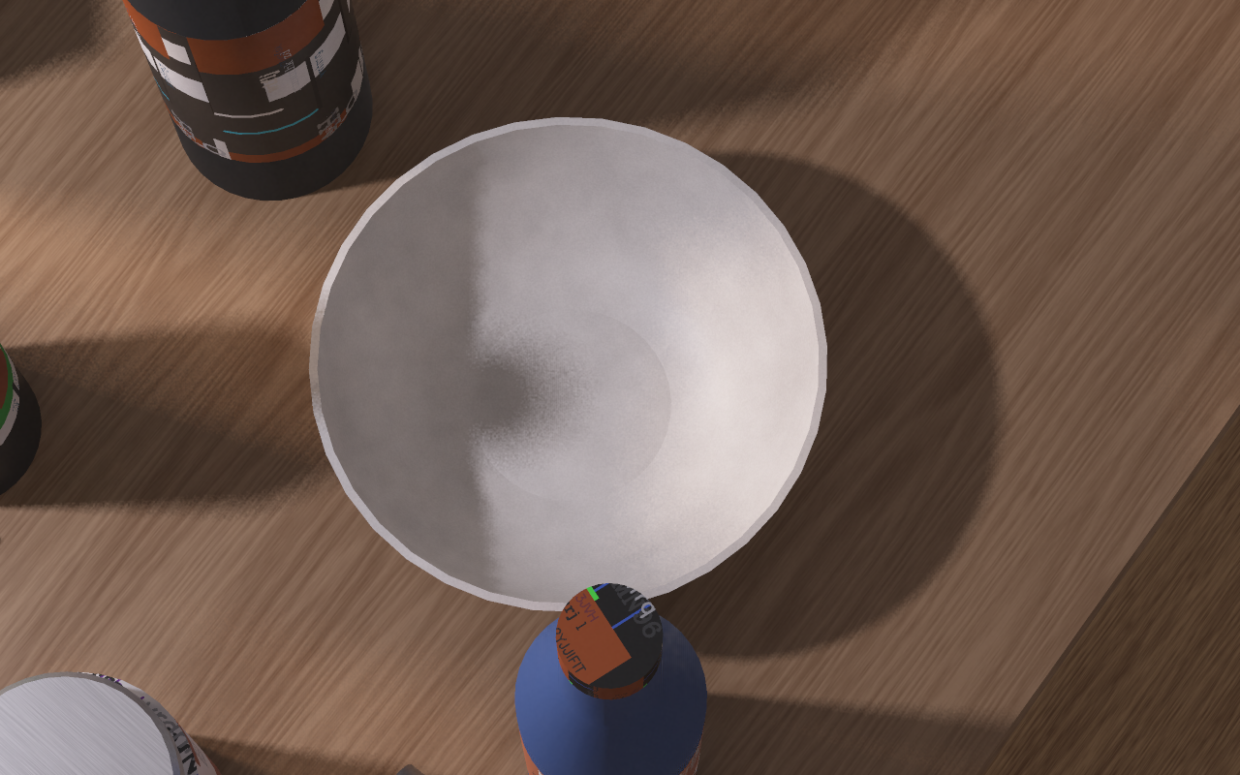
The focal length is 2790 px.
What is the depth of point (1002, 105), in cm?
107.3
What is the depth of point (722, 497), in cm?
100.5
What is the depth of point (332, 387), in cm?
99.1
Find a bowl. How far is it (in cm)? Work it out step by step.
Pixel: (568, 362)
Opposite edges: (312, 398), (823, 325)
Apparent size = √((823 − 312)² + (398 − 325)²) = 516 px
True size ≈ 18.1 cm
Distance from the camera = focal length × true size ÷ apparent size = 2790 × 18.1 ÷ 516 = 97.9 cm
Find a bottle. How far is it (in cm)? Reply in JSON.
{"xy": [610, 691], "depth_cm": 77.8}
